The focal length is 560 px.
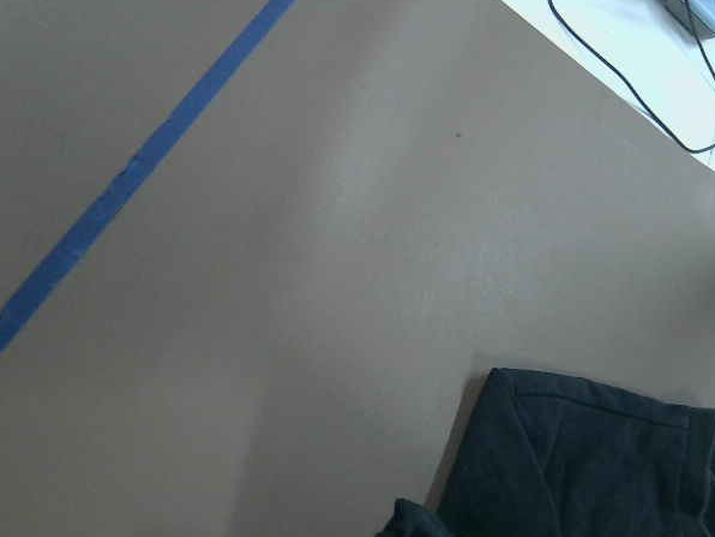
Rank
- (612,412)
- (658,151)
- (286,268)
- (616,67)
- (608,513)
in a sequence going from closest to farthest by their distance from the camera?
1. (286,268)
2. (608,513)
3. (612,412)
4. (658,151)
5. (616,67)

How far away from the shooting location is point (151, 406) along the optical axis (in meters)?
0.216

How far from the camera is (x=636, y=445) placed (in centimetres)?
29.9

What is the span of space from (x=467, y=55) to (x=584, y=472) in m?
0.243

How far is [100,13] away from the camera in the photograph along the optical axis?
0.829 ft

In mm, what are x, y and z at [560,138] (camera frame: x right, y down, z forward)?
(127, -81, 347)

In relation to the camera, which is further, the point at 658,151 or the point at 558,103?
the point at 658,151

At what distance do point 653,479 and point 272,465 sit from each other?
20.8 centimetres

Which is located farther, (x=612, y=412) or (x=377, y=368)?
(x=612, y=412)

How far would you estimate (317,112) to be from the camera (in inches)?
11.12

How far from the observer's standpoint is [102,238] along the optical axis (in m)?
0.226

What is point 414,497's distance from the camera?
246mm

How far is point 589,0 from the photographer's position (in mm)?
576

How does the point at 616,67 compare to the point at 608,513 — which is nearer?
the point at 608,513

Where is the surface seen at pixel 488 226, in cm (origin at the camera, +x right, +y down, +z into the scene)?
(7.2, -2.3, 30.5)

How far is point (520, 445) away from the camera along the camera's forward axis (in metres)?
0.269

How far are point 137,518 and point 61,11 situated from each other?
0.214m

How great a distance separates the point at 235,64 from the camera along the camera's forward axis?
272 millimetres

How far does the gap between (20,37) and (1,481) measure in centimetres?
17.7

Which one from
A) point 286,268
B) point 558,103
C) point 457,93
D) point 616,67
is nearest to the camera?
point 286,268

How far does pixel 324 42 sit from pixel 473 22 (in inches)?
4.24

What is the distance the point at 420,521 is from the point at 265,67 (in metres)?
0.216

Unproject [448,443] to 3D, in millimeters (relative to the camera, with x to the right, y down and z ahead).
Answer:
(42, 82, 260)
